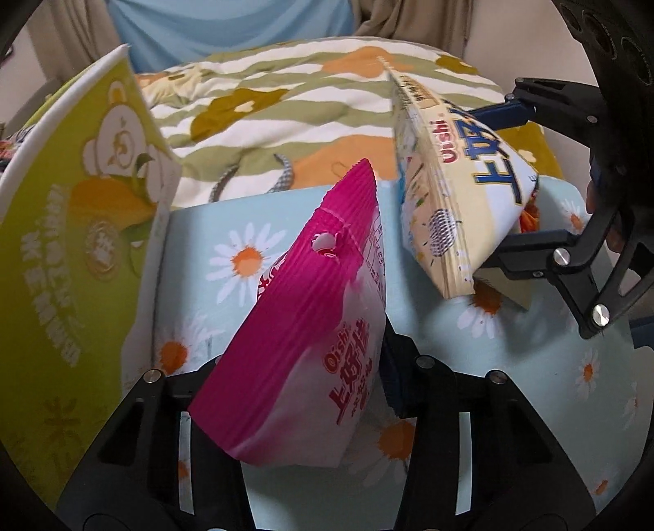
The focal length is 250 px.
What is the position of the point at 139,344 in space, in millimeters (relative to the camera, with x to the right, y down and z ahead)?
(-105, 53, 106)

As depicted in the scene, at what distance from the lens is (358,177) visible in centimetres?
8.5

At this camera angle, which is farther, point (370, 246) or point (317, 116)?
point (317, 116)

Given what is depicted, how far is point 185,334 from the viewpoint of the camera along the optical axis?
12.5 centimetres

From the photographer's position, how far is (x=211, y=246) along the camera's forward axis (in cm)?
15.1

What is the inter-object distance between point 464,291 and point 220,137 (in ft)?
1.674

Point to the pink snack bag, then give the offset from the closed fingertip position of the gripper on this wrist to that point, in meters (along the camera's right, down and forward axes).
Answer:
[310,326], offset (-0.003, -0.019, -0.079)

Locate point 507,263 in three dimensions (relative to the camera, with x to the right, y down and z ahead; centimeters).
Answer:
(7.2, 0.5, 8.1)

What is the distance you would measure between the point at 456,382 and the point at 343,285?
0.049 metres

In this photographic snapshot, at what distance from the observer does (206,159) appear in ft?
1.393

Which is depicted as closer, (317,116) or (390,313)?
(390,313)

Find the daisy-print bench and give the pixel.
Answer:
(560, 395)

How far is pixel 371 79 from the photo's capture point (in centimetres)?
56.5

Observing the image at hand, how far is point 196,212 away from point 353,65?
70.1 centimetres

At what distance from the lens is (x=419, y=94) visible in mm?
89

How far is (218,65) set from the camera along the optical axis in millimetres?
654

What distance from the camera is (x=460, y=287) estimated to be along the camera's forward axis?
0.062 m

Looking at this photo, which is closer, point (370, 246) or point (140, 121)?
point (370, 246)

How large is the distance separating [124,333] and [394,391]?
128 mm
